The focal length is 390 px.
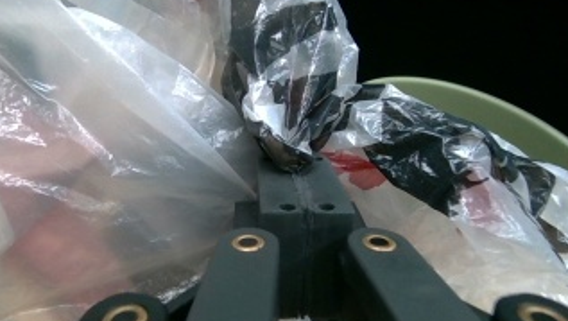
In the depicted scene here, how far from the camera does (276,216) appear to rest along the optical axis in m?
0.08

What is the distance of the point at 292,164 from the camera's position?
0.11 m

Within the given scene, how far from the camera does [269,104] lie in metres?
0.10

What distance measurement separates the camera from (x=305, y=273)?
0.280 ft
